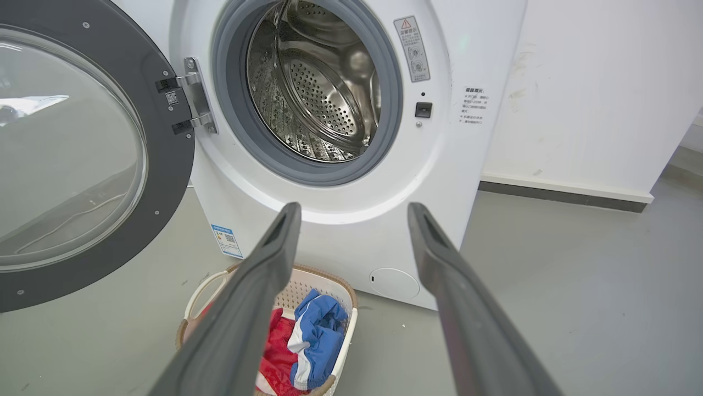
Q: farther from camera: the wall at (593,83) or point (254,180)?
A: The wall at (593,83) is deeper.
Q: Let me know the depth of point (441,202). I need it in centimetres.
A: Looks like 44.8 cm.
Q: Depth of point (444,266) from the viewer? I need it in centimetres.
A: About 8.1 cm from the camera.
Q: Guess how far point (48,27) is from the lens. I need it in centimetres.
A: It's roughly 31.4 cm from the lens.
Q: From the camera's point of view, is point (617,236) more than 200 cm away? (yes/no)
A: No
